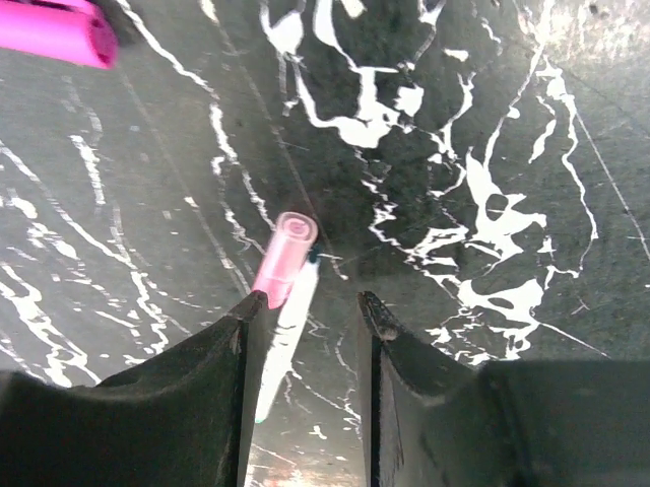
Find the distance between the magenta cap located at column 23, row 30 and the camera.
Around 107 millimetres
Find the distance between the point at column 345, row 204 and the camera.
Around 137 millimetres
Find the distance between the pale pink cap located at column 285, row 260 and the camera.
Around 144 millimetres
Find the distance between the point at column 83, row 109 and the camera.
Around 131 millimetres
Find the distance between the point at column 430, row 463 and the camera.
Around 57 millimetres
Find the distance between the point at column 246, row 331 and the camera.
Around 114 millimetres
